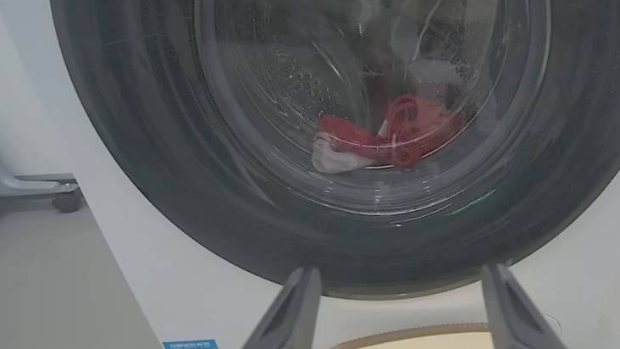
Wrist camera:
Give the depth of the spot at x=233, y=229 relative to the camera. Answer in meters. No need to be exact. 0.42 m
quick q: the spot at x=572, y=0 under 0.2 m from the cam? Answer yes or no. no
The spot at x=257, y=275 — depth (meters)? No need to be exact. 0.45 m
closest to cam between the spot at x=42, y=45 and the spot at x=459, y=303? the spot at x=42, y=45
